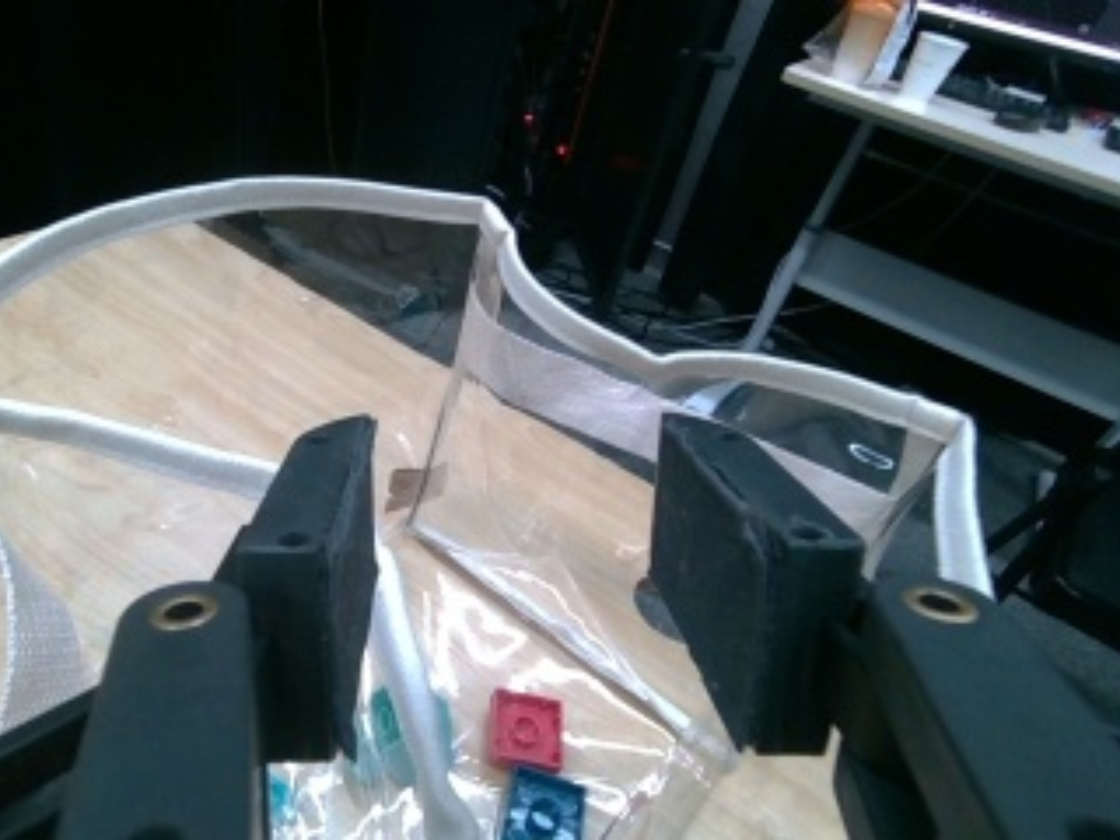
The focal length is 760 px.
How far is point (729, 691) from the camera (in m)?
0.079
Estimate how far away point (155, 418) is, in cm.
45.5
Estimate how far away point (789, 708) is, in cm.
7.4
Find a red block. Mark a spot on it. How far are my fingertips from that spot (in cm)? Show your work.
Where the fingertips would meet: pixel (514, 464), depth: about 11.2 cm
Red block: pixel (523, 726), depth: about 33.0 cm
Forward = object depth - fingertip depth = 33.0 - 11.2 = 21.8 cm
Right of the fingertips: about 2.1 cm
Down from the fingertips: about 12.6 cm
Distance = sqrt(forward^2 + right^2 + down^2) = sqrt(21.8^2 + 2.1^2 + 12.6^2) = 25.3 cm
